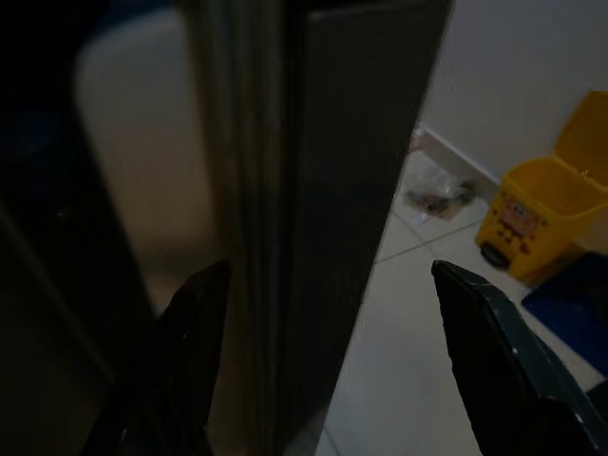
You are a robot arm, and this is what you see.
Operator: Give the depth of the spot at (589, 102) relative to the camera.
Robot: around 35.1 inches
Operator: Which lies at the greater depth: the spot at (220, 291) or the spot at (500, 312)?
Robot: the spot at (220, 291)
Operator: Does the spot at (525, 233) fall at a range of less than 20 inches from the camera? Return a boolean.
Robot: false
